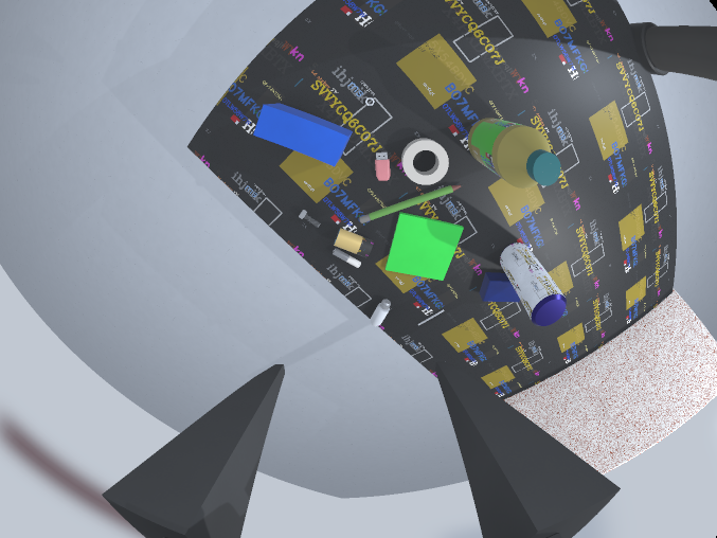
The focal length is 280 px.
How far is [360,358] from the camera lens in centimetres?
155.3

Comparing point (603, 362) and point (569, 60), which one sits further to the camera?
point (603, 362)

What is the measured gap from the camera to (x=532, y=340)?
0.501 m

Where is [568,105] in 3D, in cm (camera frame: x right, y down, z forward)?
(28.5, -22.2, 25.7)

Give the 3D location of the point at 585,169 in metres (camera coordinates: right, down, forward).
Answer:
(0.338, -0.149, 0.303)

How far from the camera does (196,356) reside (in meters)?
1.733

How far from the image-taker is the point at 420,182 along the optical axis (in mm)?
329

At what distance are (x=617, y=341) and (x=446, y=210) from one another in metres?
0.616

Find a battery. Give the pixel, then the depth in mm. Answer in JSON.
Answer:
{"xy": [353, 243], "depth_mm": 378}

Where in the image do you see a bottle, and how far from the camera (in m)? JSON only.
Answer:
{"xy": [514, 153], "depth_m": 0.211}

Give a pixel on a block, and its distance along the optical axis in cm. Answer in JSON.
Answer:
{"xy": [302, 132], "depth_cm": 27.1}

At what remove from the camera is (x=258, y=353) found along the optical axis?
63.43 inches

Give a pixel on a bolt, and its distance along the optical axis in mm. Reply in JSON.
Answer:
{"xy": [308, 218], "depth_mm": 379}

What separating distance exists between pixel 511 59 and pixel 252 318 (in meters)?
1.514

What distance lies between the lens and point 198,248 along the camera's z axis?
1.202m

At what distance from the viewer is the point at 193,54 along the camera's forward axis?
27.82 inches

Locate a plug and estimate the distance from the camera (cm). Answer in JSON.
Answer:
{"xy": [382, 166], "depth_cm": 33.3}

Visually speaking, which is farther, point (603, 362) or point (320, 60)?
point (603, 362)

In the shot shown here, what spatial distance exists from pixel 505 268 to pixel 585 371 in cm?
46.0

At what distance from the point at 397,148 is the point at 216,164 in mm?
253

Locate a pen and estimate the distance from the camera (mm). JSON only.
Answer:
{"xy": [409, 202], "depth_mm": 355}

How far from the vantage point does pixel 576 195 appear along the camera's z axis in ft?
1.071

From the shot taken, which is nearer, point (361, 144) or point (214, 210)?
point (361, 144)
